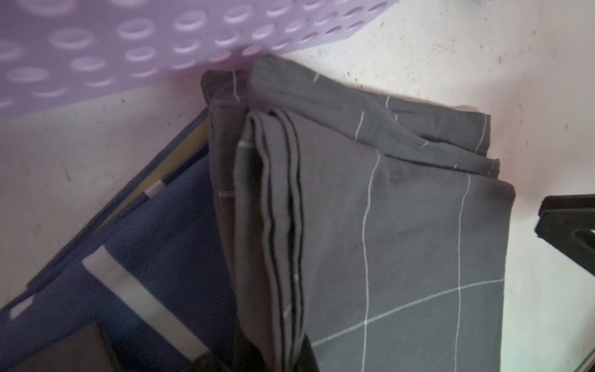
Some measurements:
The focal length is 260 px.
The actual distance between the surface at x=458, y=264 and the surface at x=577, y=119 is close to 10.3 inches.
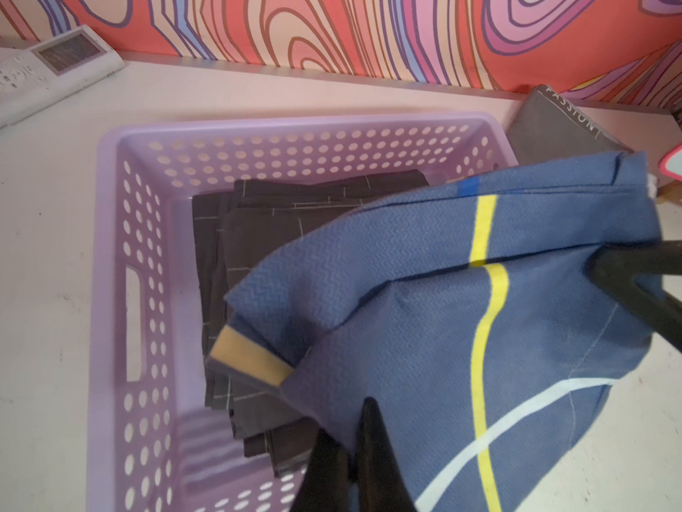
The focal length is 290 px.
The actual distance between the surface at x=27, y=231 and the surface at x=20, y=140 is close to 3.5 inches.
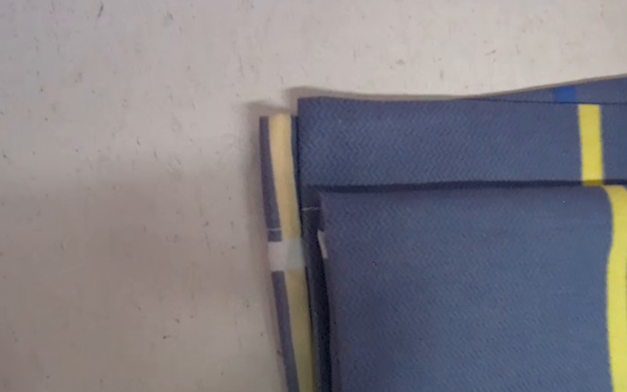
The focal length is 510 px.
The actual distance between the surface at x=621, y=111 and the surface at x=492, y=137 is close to 2.1 inches.
